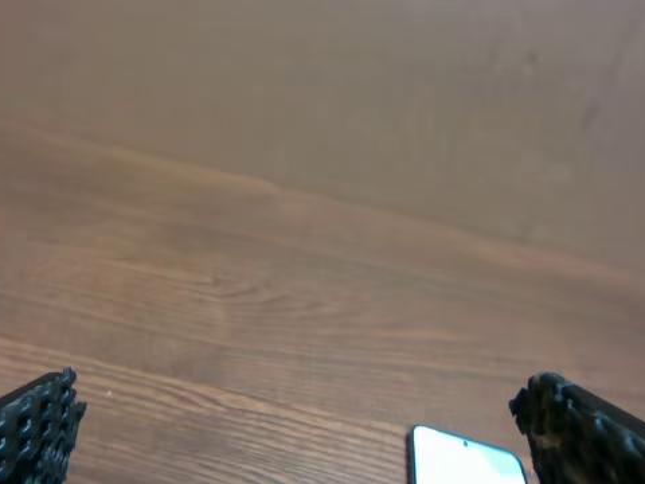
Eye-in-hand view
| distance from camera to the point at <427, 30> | 20.9 inches |
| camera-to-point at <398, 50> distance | 21.3 inches |
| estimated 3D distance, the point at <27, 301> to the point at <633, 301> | 26.2 inches |
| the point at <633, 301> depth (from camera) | 22.6 inches |
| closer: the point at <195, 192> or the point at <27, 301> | the point at <27, 301> |
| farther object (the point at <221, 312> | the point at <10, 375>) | the point at <221, 312> |
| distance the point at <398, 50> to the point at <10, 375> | 20.2 inches |
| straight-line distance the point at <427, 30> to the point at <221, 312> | 16.2 inches |
